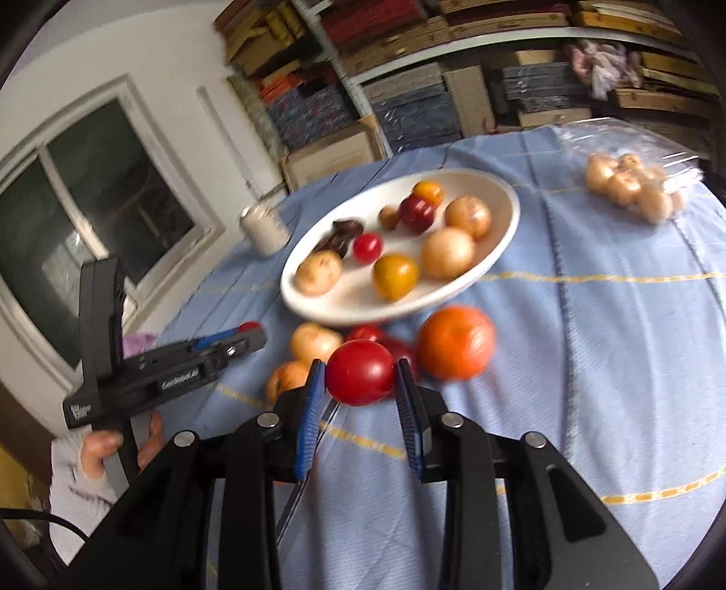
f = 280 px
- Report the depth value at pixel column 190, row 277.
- 1147mm
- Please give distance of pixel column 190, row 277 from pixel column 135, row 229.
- 448mm
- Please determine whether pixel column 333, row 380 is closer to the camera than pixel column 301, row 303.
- yes
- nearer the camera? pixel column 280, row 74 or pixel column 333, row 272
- pixel column 333, row 272
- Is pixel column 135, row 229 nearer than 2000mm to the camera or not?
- yes
